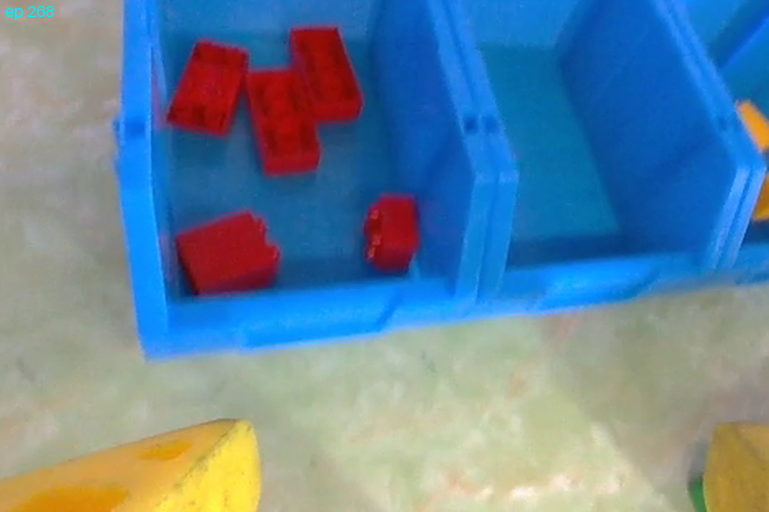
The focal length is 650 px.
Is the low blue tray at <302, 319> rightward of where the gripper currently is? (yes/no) No.
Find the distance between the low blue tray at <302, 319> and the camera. Roughly 11.7 inches.
